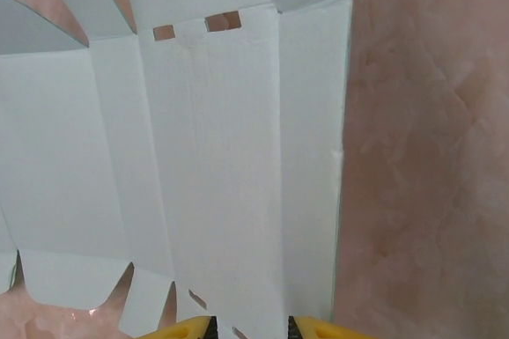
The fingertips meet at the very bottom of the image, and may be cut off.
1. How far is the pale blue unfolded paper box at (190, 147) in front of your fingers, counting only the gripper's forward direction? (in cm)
8.3 centimetres.
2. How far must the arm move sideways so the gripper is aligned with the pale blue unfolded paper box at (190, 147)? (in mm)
Left by 28 millimetres.
